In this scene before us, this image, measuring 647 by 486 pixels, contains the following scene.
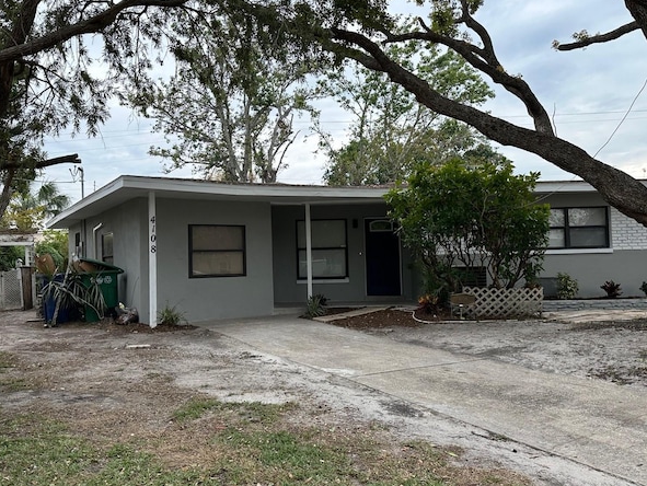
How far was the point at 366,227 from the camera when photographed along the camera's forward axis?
14.1m

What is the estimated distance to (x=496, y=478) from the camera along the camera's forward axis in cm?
347

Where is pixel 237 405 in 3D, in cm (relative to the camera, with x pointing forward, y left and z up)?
(511, 78, -146)

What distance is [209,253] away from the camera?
38.0 ft

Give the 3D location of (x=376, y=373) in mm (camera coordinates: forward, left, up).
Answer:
(6527, -600, -1497)

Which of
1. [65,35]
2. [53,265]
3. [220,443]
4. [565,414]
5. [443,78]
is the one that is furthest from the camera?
[443,78]

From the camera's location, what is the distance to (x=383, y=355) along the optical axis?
25.2ft

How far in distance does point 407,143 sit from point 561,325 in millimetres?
17031

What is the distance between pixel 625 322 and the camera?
9627 millimetres

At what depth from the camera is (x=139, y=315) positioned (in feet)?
36.5

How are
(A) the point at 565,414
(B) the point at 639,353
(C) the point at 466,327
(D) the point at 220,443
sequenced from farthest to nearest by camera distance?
(C) the point at 466,327 → (B) the point at 639,353 → (A) the point at 565,414 → (D) the point at 220,443

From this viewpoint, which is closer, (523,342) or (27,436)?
(27,436)

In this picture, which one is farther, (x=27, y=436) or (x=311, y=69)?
(x=311, y=69)

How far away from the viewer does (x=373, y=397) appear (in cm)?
547

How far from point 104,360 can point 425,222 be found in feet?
20.3

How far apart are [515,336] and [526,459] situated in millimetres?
5207

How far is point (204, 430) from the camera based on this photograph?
436 cm

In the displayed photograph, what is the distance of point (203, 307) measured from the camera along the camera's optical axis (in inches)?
449

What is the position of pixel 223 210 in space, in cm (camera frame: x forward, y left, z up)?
(1175, 207, 67)

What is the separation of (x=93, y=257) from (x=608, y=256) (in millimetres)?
13608

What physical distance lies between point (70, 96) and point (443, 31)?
682 cm

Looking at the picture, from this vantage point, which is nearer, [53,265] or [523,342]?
[523,342]

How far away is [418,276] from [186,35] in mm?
8144
